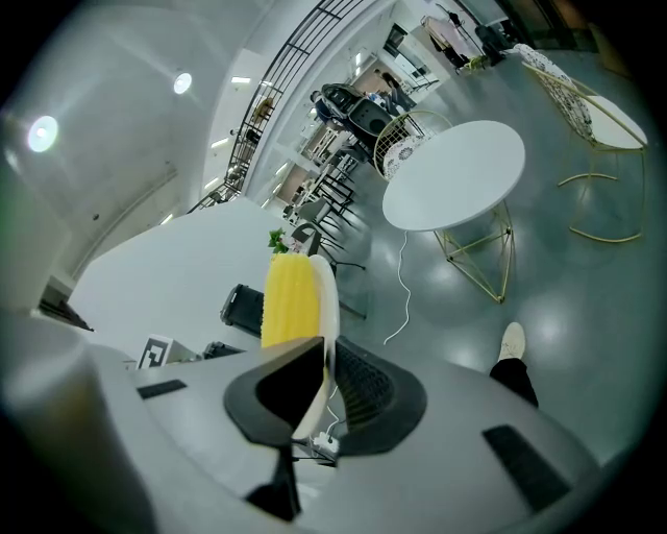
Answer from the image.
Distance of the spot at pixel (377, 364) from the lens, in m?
That's 0.07 meters.
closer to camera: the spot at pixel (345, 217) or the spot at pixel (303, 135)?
The spot at pixel (345, 217), by the look of it.
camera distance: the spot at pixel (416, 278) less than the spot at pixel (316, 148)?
yes
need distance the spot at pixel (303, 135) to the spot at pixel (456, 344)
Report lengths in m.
Approximately 5.31 meters.
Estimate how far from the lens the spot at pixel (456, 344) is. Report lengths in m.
Looks like 0.63 meters.
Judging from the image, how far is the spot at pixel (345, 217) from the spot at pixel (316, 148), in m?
I'd say 3.17 meters.
